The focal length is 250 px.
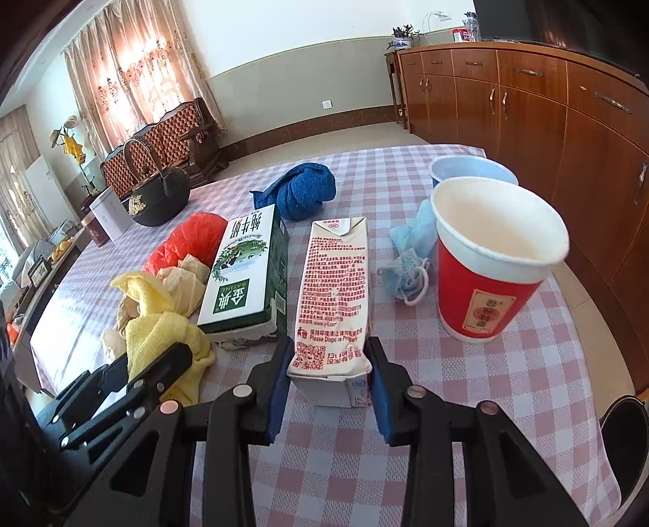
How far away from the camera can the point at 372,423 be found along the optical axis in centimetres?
11.8

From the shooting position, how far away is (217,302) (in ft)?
0.522

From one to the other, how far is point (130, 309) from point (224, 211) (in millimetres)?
225

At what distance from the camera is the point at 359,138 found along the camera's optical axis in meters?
1.910

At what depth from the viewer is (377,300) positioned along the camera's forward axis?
17.5 centimetres

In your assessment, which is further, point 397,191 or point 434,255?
point 397,191

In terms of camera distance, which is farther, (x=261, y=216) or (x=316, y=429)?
(x=261, y=216)

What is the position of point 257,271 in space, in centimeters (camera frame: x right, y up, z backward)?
(-4.9, 0.5, -17.0)

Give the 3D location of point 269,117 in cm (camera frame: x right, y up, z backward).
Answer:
(-58.1, 162.4, -207.0)

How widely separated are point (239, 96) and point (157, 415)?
2696 millimetres

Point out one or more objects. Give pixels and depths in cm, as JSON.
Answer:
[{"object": "checked worktop", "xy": [507, 405], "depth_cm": 9.9}, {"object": "blue cup", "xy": [471, 170], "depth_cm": 20.4}, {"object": "red-and-white carton", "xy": [335, 292], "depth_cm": 12.2}]

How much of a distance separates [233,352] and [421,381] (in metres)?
0.132

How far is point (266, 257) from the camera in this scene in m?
0.177

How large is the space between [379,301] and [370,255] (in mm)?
50

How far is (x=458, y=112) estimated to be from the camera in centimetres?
101.6

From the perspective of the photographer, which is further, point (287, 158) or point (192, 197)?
point (287, 158)

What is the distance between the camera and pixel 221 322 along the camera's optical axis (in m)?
0.149

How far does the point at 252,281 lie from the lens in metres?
0.164
